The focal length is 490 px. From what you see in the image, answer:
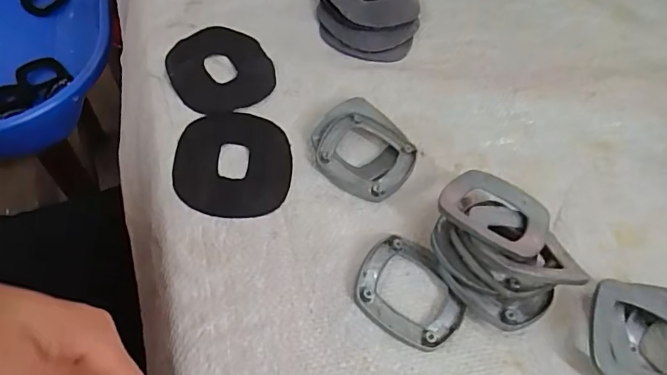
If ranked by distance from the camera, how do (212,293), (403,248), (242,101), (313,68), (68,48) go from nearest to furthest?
(212,293), (403,248), (242,101), (313,68), (68,48)

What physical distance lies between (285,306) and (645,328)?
0.691 feet

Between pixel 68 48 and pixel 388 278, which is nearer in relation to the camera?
pixel 388 278

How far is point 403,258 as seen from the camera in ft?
1.024

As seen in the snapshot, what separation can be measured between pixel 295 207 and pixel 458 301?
0.111 m

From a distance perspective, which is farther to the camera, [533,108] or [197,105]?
[533,108]

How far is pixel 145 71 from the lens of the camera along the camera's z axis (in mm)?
354

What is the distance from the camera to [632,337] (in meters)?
0.317

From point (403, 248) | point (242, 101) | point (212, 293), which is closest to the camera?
point (212, 293)

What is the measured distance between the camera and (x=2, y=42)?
666mm

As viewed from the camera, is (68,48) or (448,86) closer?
(448,86)

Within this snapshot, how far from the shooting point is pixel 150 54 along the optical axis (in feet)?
1.173

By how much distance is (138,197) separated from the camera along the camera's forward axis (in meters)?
0.334

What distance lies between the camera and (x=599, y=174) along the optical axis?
1.249ft

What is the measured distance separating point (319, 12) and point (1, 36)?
0.550 m

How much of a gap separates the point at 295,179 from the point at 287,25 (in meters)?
0.153

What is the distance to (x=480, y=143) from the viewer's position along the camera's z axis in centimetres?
37.6

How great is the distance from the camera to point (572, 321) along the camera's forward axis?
1.033ft

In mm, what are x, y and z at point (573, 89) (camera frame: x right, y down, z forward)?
(184, -77, 413)

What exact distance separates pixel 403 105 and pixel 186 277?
0.669 feet

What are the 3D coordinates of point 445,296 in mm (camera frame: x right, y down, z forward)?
(64, 64, 307)

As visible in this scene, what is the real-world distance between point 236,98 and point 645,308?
0.282 m

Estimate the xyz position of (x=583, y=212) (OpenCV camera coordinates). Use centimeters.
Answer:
(16.6, 1.6, 36.4)
